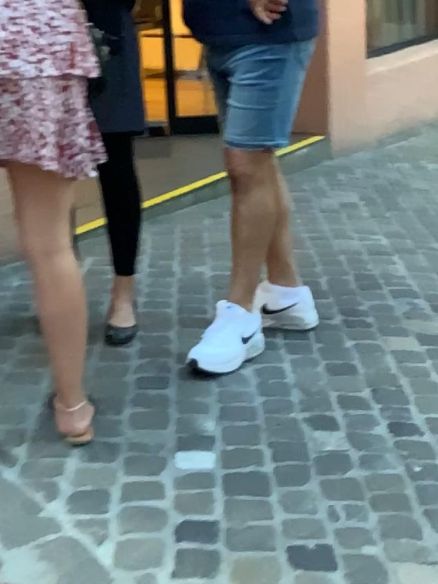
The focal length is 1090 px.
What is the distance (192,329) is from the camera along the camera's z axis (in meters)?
3.24

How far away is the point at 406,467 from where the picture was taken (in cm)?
243

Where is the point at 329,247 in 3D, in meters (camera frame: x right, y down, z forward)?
(0.42, -0.17, 4.10)

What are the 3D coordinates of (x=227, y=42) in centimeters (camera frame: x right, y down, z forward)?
(2, -65, 281)

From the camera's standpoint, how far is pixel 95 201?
3.07 m

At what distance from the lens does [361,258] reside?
13.1 ft

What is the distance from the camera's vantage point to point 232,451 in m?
2.49

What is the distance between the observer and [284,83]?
2.87 meters

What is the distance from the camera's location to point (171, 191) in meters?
4.83

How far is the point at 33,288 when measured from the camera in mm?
2332

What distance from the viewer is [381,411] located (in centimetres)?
272

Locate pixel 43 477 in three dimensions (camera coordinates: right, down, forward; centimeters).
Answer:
(-37, 38, 235)
